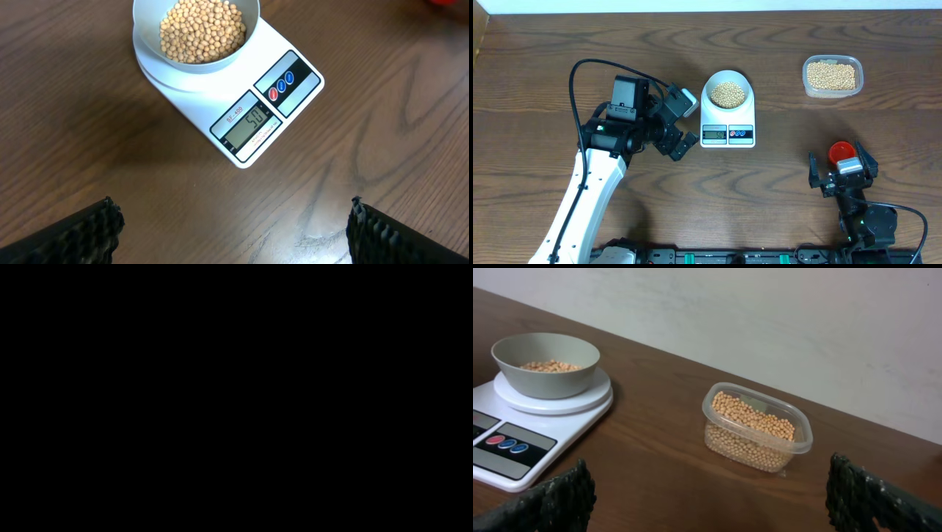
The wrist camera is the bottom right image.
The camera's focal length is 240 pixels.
### What's the fingertip-to-target distance if the target is the scale at pixel (532, 433)?
The scale at pixel (532, 433) is located 10.3 inches from the end effector's fingertips.

### How far ahead along the tool axis is the bowl at pixel (545, 364) from the TCP?
To be level with the bowl at pixel (545, 364), the gripper must still advance 10.3 inches.

### If I wanted my jaws lined up with the bowl at pixel (545, 364), how far would I slide sideways?
Measured left/right from the fingertips, the bowl at pixel (545, 364) sits 9.3 inches left.

